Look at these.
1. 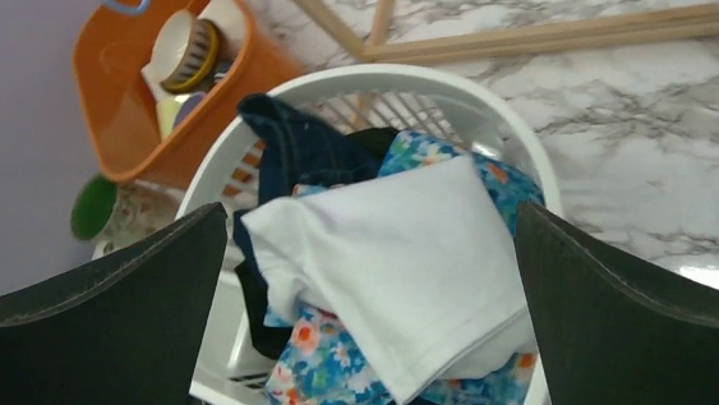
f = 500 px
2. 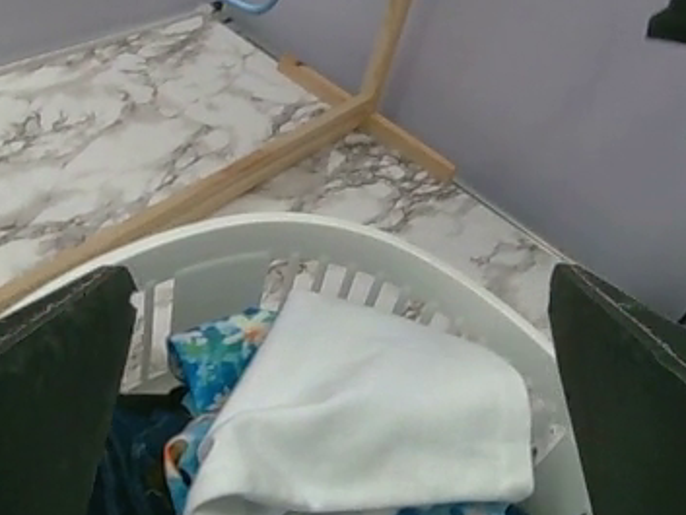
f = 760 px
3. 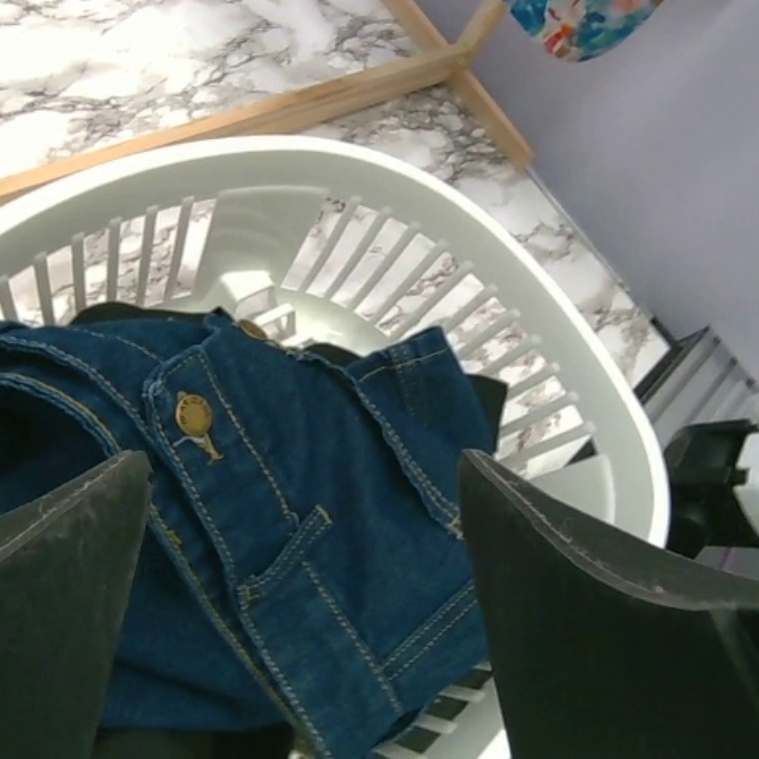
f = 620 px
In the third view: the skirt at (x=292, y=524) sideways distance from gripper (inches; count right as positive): -0.3
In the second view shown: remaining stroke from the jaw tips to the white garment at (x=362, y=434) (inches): 3.1
